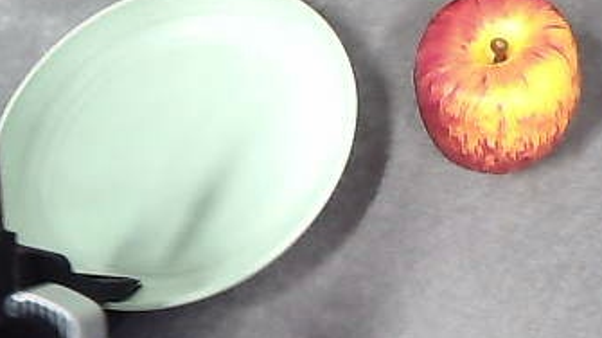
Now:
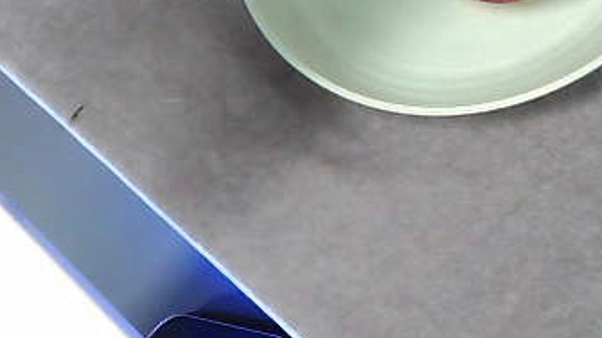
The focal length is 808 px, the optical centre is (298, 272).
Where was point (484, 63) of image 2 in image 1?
[230, 267]
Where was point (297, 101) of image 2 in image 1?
out of view
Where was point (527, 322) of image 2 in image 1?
out of view
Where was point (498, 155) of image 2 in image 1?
out of view
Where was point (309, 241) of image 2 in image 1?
out of view
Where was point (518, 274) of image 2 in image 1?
out of view
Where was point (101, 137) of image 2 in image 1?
out of view
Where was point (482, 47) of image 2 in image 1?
[226, 255]
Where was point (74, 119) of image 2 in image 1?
out of view
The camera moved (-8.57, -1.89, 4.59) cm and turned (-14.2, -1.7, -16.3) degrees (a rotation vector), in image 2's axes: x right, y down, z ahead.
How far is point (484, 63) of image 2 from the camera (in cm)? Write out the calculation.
In image 1: (230, 267)
Lens distortion: small
Corrected for the turn = (230, 267) rotated by (14.2, 1.7, 16.3) degrees = (285, 49)
Shift in x = 285 − 484 = -199 px
Pixels from centre = 285 − 298 = -13 px
Depth = (focal length × move right − pixels from centre × move ahead) ÷ shift = (808 × (-8.57) − (-13) × 4.59) ÷ (-199) = (-6924.56 − (-59.67)) ÷ (-199) = -6864.89 ÷ (-199) = 34.5 cm
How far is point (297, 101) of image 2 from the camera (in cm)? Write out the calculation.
In image 1: out of view, so can't triangulate
Estimated depth ≈ 36.8 cm
